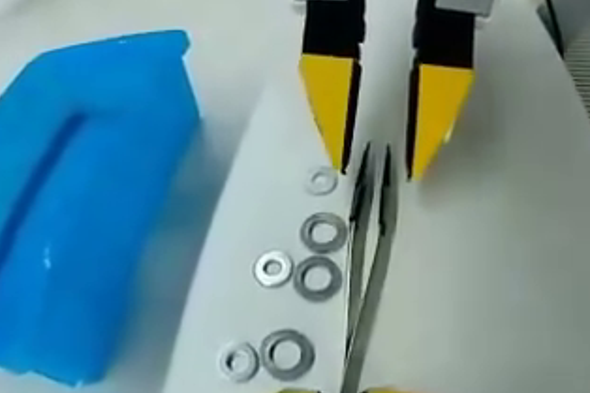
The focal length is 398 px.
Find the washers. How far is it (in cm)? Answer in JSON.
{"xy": [318, 277], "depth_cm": 15.4}
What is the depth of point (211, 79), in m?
0.231
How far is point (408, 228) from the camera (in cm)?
16.5
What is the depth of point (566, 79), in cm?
22.5
